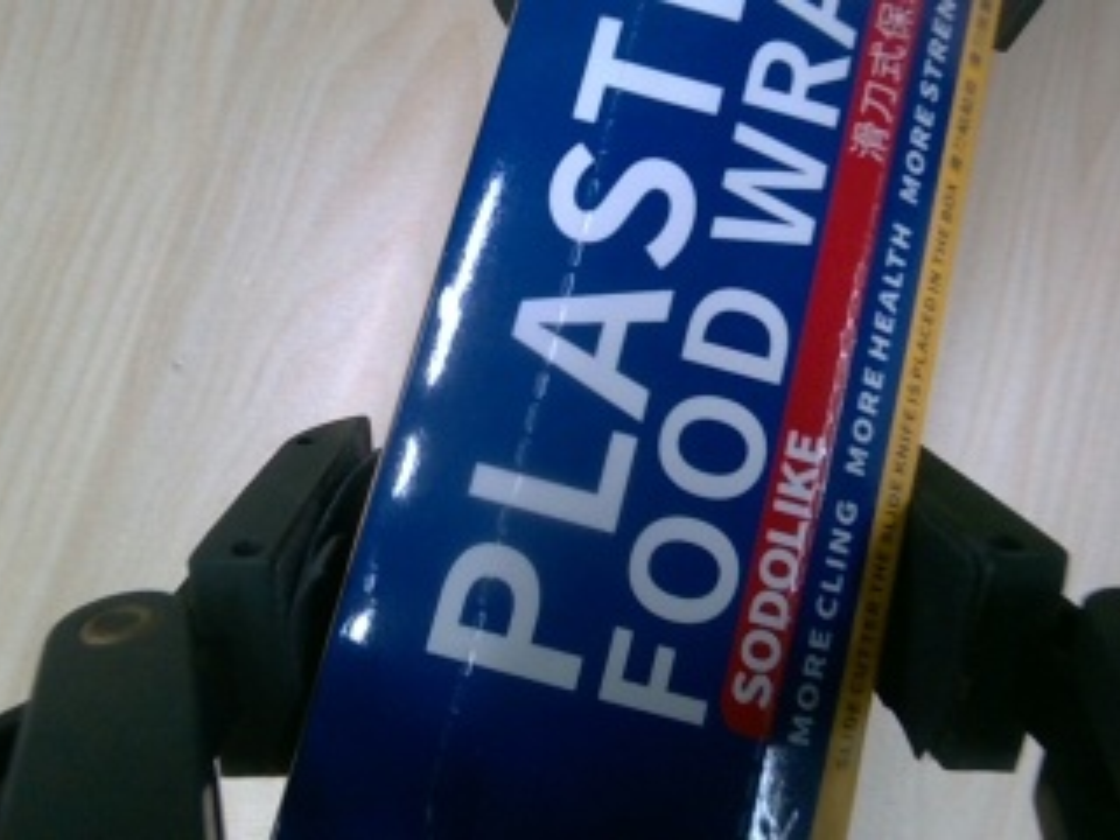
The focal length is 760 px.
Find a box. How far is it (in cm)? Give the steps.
Pixel: (596, 673)
Edge pixels: (411, 377), (910, 470)
Apparent span = √((910 - 411)² + (470 - 377)²) = 508 px
Real span ≈ 4.7 cm
Distance = focal length × real span / apparent span = 760 × 4.7 / 508 = 7.0 cm
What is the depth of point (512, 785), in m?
0.066
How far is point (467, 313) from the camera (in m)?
0.069
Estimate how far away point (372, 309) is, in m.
0.189
